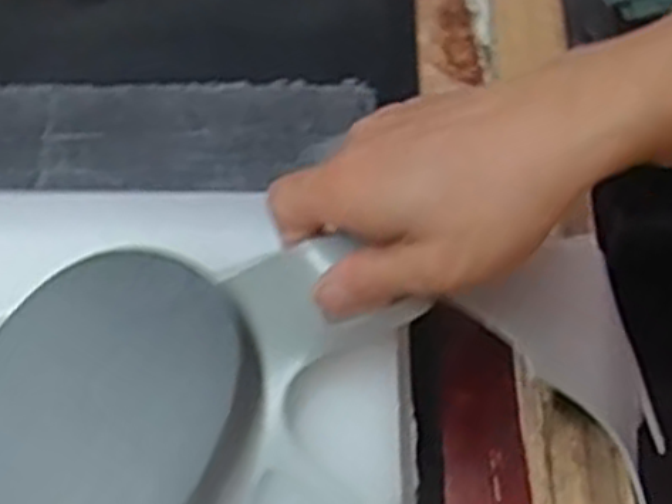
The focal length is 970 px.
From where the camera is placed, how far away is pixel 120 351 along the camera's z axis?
35.8 centimetres

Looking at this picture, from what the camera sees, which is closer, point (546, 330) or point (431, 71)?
point (546, 330)

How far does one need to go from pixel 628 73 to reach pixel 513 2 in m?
0.22

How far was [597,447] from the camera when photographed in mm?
389

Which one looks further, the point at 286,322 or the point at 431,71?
the point at 431,71

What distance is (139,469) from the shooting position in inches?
13.49

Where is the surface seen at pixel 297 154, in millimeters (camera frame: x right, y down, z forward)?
(-19, -47, 489)

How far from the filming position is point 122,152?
48.5cm

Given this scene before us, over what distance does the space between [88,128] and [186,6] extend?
0.302 feet

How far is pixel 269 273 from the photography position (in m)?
0.37

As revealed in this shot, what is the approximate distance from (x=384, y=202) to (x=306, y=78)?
0.672ft

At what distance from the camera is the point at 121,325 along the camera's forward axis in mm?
362

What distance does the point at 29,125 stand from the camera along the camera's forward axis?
492 millimetres

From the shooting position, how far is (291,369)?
1.193ft

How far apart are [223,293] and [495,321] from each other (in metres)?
0.10

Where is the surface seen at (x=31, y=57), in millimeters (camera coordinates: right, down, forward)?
(-158, -99, 521)

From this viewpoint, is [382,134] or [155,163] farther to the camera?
[155,163]

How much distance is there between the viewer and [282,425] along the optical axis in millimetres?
358

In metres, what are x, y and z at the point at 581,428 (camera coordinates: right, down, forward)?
(0.101, 0.072, 0.393)

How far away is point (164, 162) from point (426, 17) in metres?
0.17

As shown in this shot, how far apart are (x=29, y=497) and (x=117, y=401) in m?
0.05

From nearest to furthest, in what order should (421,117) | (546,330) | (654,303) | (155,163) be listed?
(421,117)
(546,330)
(155,163)
(654,303)

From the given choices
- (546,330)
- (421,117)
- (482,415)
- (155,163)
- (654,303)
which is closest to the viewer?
(421,117)
